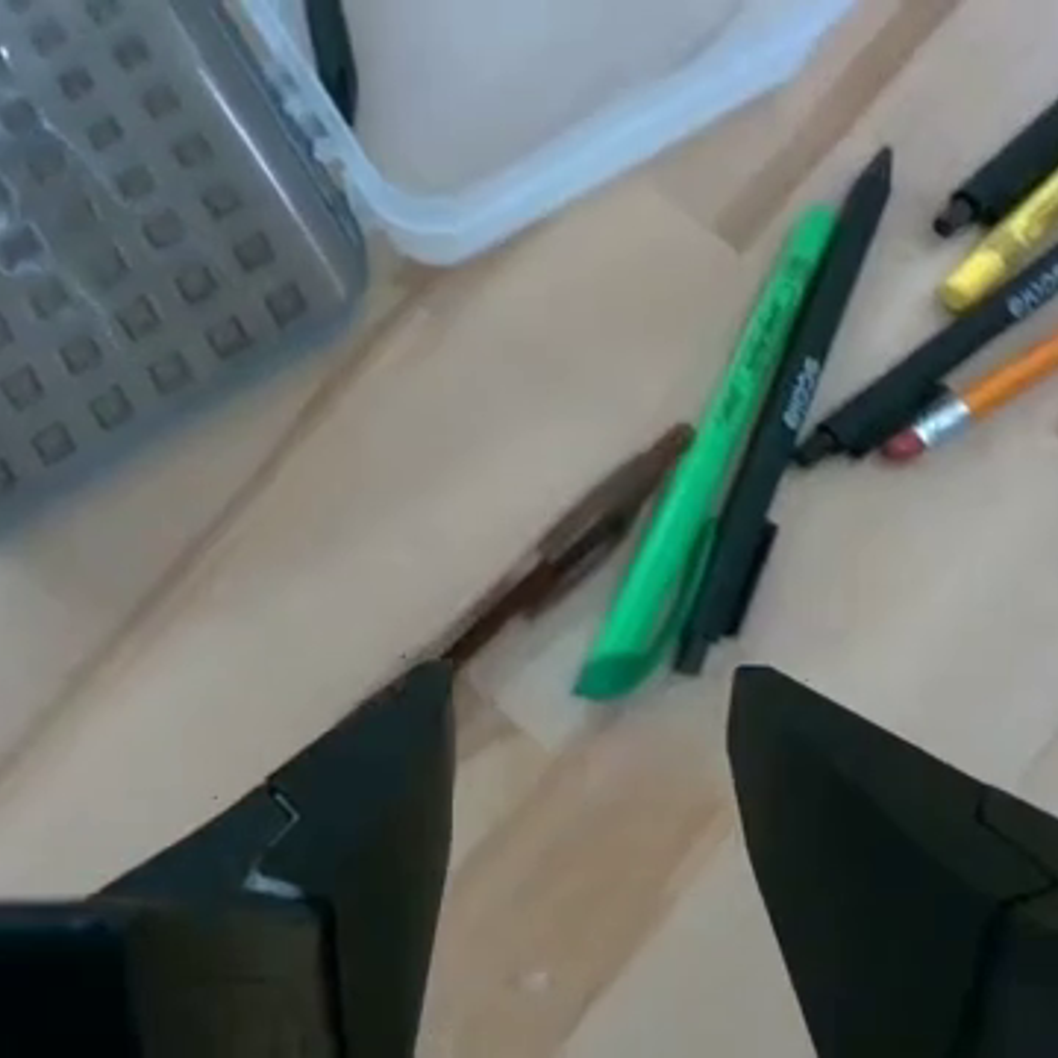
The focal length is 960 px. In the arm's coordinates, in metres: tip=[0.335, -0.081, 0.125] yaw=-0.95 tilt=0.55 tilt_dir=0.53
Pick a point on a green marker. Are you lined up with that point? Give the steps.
Green marker: at (721, 454)
Where the gripper would land: (523, 722)
Gap right in the picture ≈ 0.048 m
Gap up in the picture ≈ 0.064 m
Picture right, in the arm's axes = (cos(yaw), sin(yaw)) = (cos(-0.95), sin(-0.95)) = (0.582, -0.813)
Picture up, in the arm's axes = (-sin(yaw), cos(yaw)) = (0.813, 0.582)
Move = gap right · picture right + gap up · picture up = 0.048 · (0.582, -0.813) + 0.064 · (0.813, 0.582) = (0.080, -0.002) m
Goal = tip + move = (0.335, -0.081) + (0.080, -0.002) = (0.415, -0.083) m
Length of the move = √(0.080² + (-0.002)²) = 0.080 m
Lined up (within 0.02 m)? 0.080 ≥ 0.02, so no
